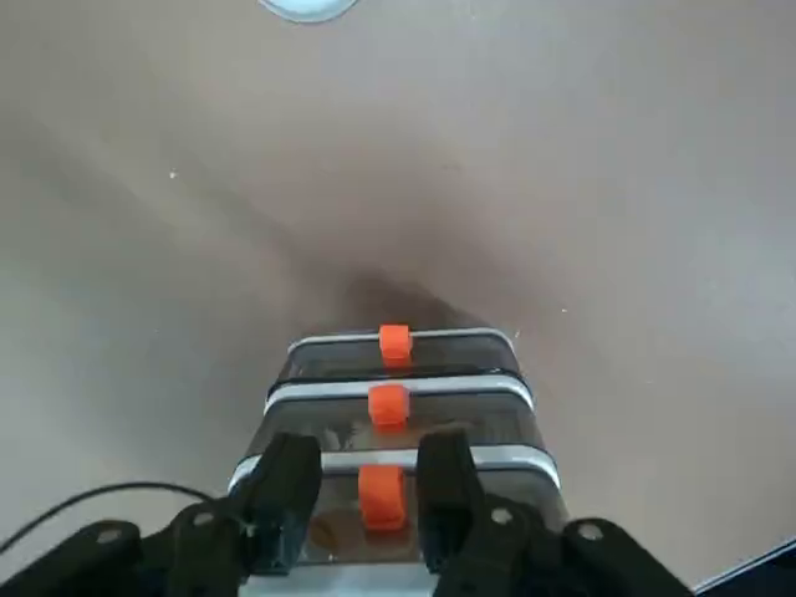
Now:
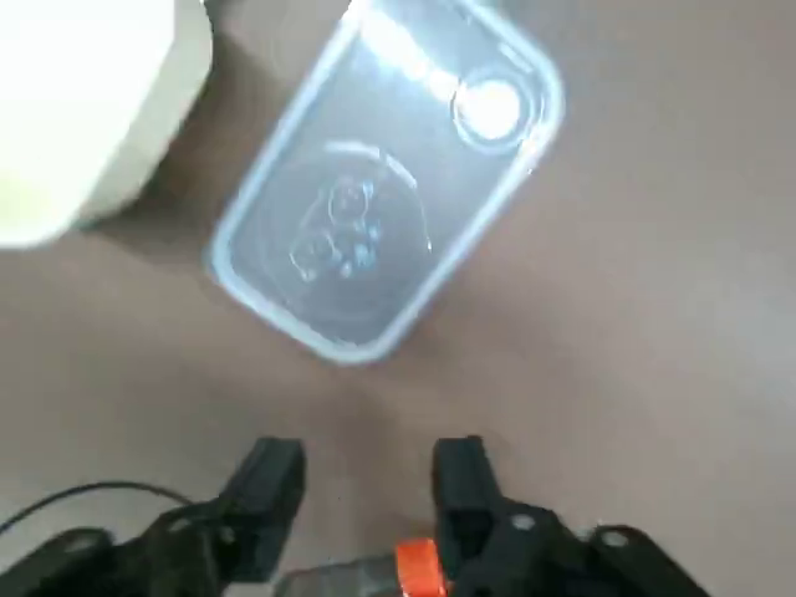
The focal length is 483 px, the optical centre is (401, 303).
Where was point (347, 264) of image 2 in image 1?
out of view
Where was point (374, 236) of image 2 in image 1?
out of view
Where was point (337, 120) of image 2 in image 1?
out of view
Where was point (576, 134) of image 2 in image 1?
out of view
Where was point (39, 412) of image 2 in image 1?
out of view
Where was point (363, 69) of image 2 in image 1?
out of view
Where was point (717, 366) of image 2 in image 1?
[763, 92]
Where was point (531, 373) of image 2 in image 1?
[526, 71]
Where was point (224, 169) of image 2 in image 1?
out of view
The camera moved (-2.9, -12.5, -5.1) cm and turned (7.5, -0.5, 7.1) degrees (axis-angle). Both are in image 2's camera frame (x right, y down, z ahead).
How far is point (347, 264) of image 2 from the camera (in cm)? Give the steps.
Match in image 1: out of view, so can't triangulate
Estimated depth ≈ 26.1 cm
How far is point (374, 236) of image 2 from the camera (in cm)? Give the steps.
Match in image 1: out of view, so can't triangulate
Estimated depth ≈ 25.7 cm
